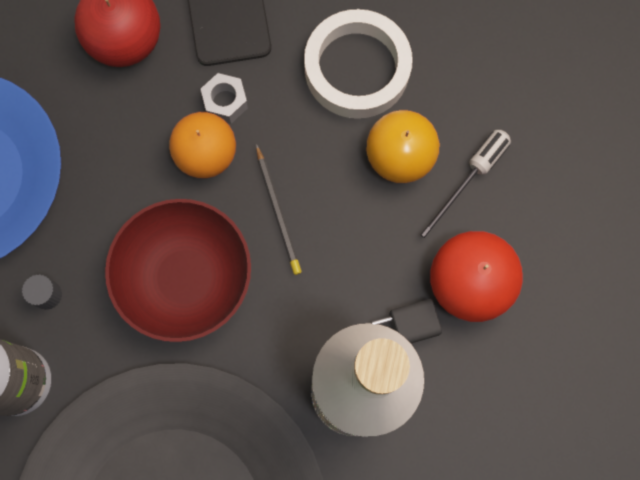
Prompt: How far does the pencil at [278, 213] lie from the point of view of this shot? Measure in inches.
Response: ~31.2 inches.

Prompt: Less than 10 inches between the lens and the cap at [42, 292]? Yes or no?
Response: No.

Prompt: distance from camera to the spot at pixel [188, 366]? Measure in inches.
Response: ~29.5 inches.

